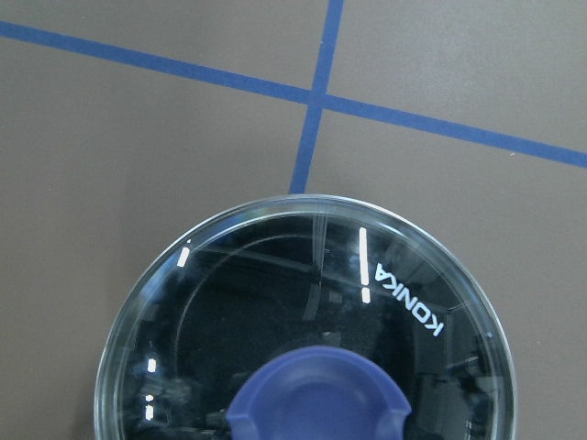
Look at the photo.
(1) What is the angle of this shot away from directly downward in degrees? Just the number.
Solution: 5
